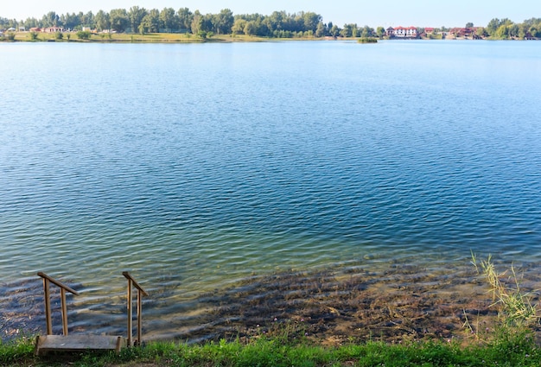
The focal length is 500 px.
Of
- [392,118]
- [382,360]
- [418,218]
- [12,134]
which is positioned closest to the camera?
[382,360]

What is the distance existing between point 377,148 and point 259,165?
9294 millimetres

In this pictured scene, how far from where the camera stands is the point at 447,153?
3350 centimetres

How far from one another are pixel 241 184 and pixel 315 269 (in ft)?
34.3

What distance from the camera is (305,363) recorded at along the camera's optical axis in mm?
10070

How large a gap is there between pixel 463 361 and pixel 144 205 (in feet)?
55.5

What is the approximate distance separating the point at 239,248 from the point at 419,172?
14183 mm

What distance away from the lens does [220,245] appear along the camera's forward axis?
19562 millimetres

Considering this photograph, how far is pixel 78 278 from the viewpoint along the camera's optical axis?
651 inches

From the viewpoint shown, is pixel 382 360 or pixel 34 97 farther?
pixel 34 97

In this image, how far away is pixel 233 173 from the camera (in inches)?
1132

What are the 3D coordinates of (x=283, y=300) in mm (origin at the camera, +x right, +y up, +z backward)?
(403, -3514, -15055)

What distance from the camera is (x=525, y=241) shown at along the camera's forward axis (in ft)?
66.0

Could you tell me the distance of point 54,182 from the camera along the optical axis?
1062 inches

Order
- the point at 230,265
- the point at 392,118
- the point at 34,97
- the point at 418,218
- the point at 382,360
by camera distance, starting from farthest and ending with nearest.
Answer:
1. the point at 34,97
2. the point at 392,118
3. the point at 418,218
4. the point at 230,265
5. the point at 382,360

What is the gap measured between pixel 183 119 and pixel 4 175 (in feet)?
62.5

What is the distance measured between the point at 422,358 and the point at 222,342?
14.5 feet

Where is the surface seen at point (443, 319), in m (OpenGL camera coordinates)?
(4.83, -3.81, -13.93)

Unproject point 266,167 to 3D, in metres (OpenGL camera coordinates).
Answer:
(-0.23, 0.93, -29.73)

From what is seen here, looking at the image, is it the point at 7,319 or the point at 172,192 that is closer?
the point at 7,319

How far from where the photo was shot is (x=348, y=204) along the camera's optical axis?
950 inches

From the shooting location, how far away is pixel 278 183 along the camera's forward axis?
27.0 metres

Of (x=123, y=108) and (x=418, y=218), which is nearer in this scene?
(x=418, y=218)
